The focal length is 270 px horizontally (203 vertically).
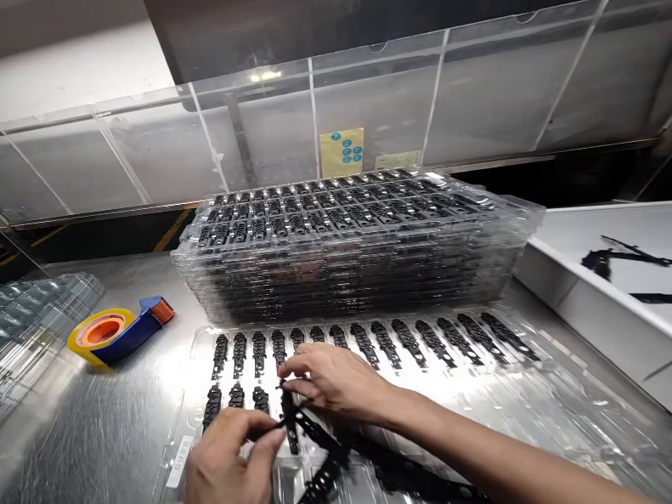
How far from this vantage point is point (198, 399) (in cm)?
33.2

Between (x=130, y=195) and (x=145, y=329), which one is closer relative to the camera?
(x=145, y=329)

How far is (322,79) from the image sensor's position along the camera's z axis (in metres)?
0.48

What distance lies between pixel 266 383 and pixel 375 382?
0.16 meters

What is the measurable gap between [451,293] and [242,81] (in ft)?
2.00

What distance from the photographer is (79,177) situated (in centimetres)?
47.3

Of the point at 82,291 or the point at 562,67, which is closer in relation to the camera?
the point at 82,291

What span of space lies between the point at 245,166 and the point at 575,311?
61.6cm

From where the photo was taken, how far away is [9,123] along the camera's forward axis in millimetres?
351

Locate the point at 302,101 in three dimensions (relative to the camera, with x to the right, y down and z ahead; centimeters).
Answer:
(-6.4, -38.1, 49.7)

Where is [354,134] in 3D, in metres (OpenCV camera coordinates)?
(0.032, -0.320, 0.571)

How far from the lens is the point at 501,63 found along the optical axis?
21.70 inches

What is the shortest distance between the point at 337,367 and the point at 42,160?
793 mm

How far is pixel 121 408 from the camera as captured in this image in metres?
0.31

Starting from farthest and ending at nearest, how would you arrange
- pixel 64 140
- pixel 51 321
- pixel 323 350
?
pixel 64 140 > pixel 51 321 > pixel 323 350

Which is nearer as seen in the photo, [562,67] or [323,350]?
[323,350]

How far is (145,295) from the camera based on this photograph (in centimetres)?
50.4

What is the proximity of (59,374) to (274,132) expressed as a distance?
0.74 m

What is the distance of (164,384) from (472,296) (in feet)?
1.71

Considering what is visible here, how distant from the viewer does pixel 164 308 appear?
0.43 m

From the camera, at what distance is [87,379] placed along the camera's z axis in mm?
339

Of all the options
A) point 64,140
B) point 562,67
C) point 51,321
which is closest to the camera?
point 51,321

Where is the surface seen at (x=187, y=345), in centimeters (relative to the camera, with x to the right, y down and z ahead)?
(-24.3, 20.8, 40.2)
